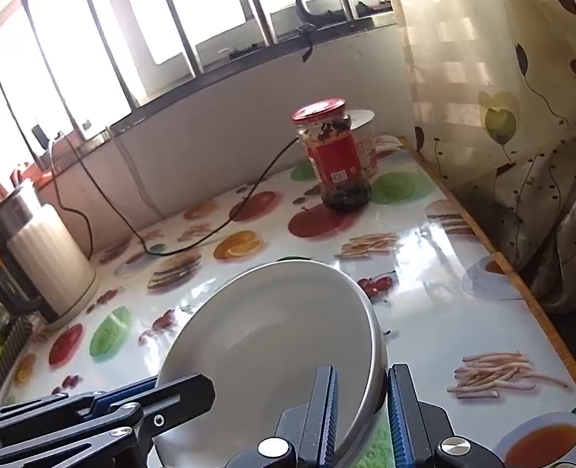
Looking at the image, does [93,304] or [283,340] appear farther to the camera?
[93,304]

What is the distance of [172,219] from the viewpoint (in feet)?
2.31

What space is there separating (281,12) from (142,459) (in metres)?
0.70

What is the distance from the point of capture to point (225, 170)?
2.243ft

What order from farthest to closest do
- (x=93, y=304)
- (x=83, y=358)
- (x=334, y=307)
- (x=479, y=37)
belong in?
(x=93, y=304), (x=83, y=358), (x=479, y=37), (x=334, y=307)

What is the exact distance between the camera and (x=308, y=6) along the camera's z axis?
0.59 meters

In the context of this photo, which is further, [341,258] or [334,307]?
[341,258]

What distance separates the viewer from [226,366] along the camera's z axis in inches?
6.57

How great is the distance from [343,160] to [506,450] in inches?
13.72

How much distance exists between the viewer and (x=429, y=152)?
1.746ft

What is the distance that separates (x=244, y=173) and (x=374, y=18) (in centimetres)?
36.8

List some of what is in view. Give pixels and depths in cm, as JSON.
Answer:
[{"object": "jar", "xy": [337, 156], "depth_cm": 42.4}, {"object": "kettle", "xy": [42, 257], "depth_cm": 50.8}]

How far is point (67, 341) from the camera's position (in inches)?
19.36

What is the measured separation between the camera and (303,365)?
0.486ft

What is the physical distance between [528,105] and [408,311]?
1.083 ft

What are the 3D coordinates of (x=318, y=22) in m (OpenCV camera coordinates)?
(0.037, -0.377, 0.575)

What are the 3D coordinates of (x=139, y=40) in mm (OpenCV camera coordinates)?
(-314, -392, 624)

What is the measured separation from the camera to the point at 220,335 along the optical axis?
0.570 feet
